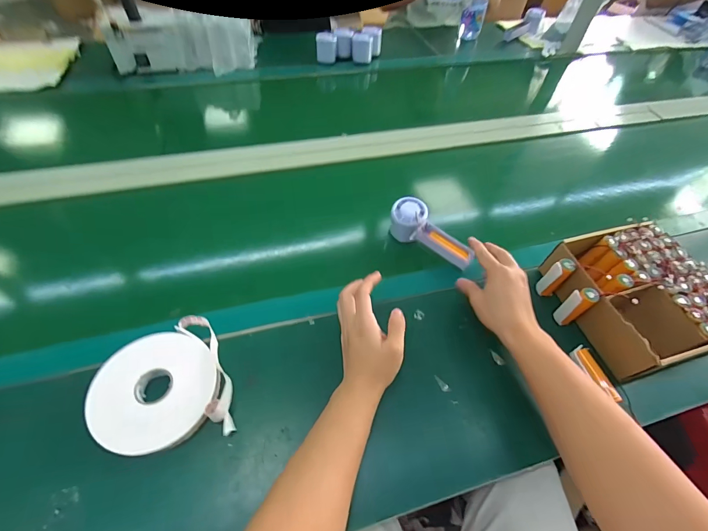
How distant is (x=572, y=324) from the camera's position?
496mm

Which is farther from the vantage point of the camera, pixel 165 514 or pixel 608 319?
pixel 608 319

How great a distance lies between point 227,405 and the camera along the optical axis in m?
0.393

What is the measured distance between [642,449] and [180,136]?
1.240 meters

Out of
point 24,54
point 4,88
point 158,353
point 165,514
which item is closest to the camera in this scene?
point 165,514

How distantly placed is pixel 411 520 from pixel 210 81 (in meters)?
1.340

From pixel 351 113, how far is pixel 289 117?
206 millimetres

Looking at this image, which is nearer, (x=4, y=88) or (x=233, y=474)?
(x=233, y=474)

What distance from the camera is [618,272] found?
49.6 cm

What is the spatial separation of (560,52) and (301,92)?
2.925 feet

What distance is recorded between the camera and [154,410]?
38.6cm

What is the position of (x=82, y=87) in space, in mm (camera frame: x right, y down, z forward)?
(-683, -448, 850)

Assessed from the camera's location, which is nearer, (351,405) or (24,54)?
(351,405)

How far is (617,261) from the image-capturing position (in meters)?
0.493

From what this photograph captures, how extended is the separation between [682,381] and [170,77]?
4.096 ft

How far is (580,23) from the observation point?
108.8 centimetres

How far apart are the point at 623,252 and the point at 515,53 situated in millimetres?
1074

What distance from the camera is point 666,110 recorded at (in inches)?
52.82

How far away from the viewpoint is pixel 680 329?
17.55 inches

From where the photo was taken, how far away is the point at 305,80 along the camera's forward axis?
1.007m

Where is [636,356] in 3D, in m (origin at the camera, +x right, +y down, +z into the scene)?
(0.351, 0.113, 0.420)

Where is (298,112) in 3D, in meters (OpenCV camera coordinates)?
(-0.177, -0.493, 1.084)

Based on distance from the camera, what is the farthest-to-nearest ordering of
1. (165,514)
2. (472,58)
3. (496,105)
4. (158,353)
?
(496,105), (472,58), (158,353), (165,514)
